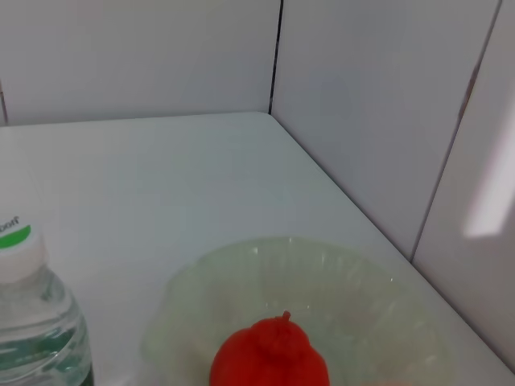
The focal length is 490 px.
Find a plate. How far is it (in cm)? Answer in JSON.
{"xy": [386, 298], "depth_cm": 41.5}
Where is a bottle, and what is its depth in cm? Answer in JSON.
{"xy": [33, 322], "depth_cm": 24.2}
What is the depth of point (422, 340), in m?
0.39
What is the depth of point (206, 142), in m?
0.71
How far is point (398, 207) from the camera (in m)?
0.55
